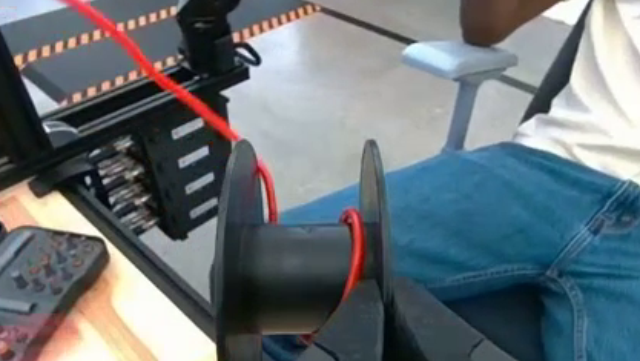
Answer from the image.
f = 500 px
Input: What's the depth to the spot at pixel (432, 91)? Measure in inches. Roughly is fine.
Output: 86 in
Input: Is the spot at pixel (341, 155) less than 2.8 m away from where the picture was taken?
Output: yes
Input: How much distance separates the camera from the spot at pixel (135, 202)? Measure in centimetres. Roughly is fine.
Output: 64 cm
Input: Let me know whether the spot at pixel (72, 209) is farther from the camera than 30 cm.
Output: yes
